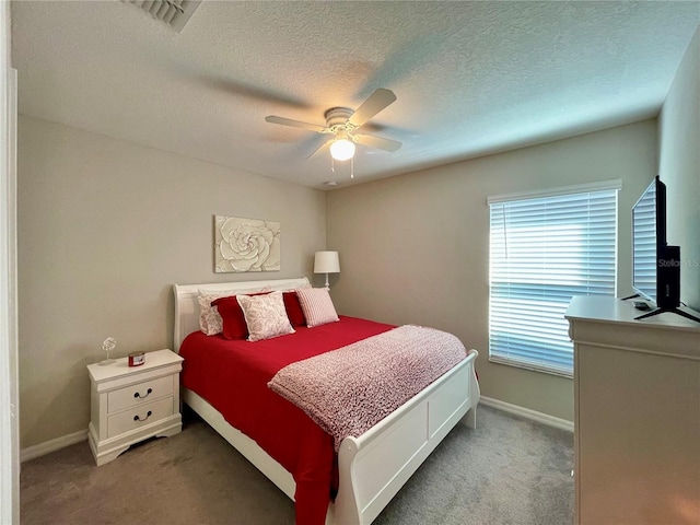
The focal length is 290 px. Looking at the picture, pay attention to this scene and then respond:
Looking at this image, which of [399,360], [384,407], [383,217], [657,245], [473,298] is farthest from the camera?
[383,217]

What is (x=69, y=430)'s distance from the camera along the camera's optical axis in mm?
2273

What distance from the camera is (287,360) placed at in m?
1.95

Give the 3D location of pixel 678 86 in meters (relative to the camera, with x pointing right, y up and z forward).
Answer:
(1.78, 0.95, 1.56)

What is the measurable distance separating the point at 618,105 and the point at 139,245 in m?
3.89

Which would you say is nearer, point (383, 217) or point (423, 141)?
point (423, 141)

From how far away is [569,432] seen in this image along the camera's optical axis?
2391 mm

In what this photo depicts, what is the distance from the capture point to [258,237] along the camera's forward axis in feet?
11.4

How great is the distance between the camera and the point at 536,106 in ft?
6.44

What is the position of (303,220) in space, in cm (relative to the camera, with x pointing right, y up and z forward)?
(-65, 59, 404)

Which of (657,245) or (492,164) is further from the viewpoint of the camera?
(492,164)

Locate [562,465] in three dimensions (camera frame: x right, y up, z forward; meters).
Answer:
(1.50, -1.43, 2.03)

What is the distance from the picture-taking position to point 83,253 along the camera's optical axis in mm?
2332

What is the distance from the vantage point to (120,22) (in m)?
1.27

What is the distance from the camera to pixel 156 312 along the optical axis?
272cm

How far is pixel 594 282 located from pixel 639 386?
167cm

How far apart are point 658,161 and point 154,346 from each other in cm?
438

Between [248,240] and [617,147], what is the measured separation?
352 cm

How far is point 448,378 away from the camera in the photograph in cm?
215

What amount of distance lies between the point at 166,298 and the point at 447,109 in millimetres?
2935

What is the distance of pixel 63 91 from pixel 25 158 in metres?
0.70

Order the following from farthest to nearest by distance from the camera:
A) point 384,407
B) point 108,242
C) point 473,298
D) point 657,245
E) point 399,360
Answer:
point 473,298
point 108,242
point 399,360
point 384,407
point 657,245

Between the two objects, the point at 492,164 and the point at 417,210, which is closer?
the point at 492,164
